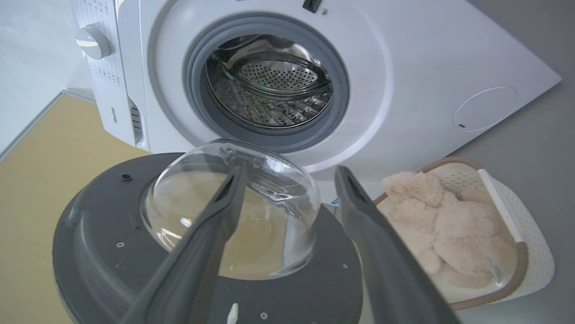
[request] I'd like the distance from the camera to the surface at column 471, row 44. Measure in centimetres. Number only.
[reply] 32
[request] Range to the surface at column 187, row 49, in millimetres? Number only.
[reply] 394
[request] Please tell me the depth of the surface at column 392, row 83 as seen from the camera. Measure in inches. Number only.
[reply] 15
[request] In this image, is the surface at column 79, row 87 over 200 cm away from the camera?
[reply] no
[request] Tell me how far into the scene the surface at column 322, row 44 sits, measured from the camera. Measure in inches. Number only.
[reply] 14
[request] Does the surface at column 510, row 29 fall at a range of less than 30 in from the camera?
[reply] yes
